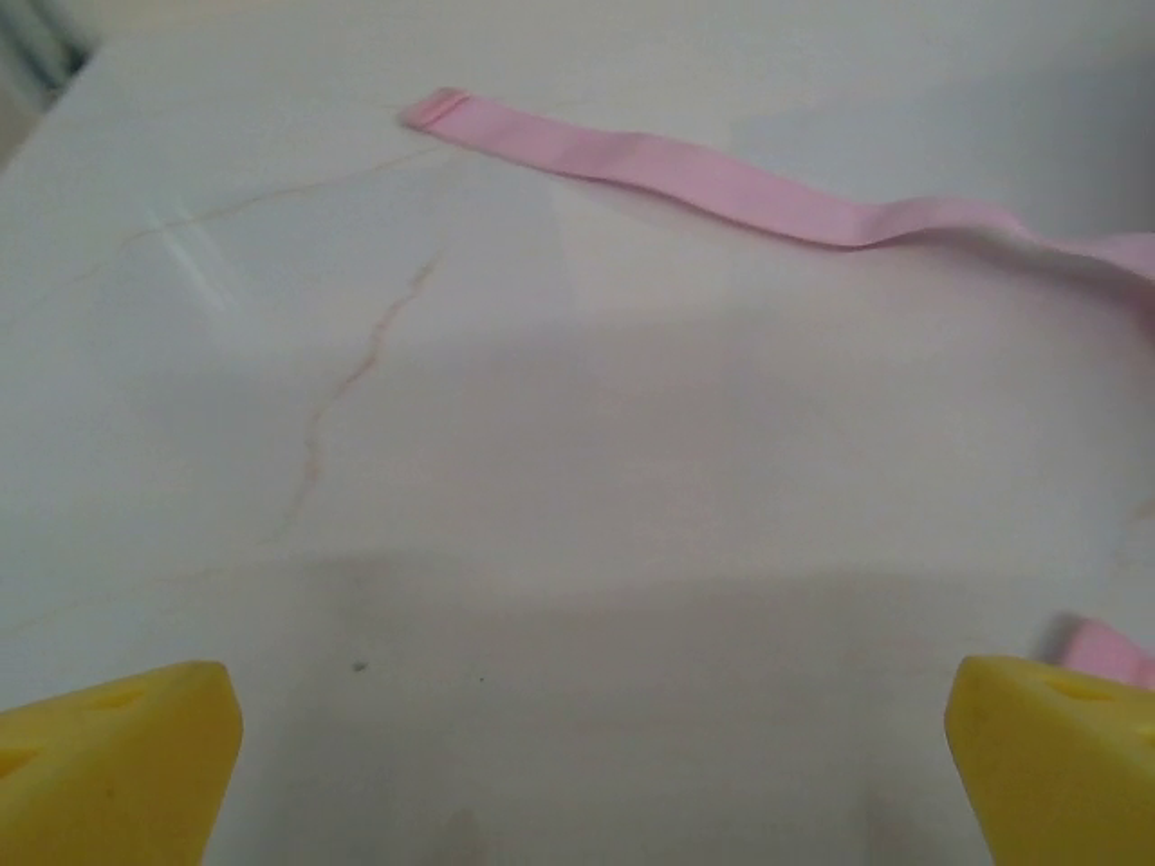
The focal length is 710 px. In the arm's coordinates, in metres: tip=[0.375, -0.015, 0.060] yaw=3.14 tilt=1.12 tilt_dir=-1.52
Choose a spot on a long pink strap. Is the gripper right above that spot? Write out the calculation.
Long pink strap: pixel (695, 175)
Going straight down, the gripper lands at: (622, 777)
Gap right in the picture ≈ 0.033 m
Gap up in the picture ≈ 0.174 m
Picture right, in the arm's axes = (cos(yaw), sin(yaw)) = (cos(3.14), sin(3.14)) = (-1.000, 0.002)
Picture up, in the arm's axes = (-sin(yaw), cos(yaw)) = (-0.002, -1.000)
Move = gap right × picture right + gap up × picture up = 0.033 × (-1.000, 0.002) + 0.174 × (-0.002, -1.000) = (-0.033, -0.174) m
Target = tip + move = (0.375, -0.015) + (-0.033, -0.174) = (0.342, -0.189) m
Distance to move = √((-0.033)² + (-0.174)²) = 0.177 m
Lined up (within 0.02 m)? 0.177 ≥ 0.02, so no
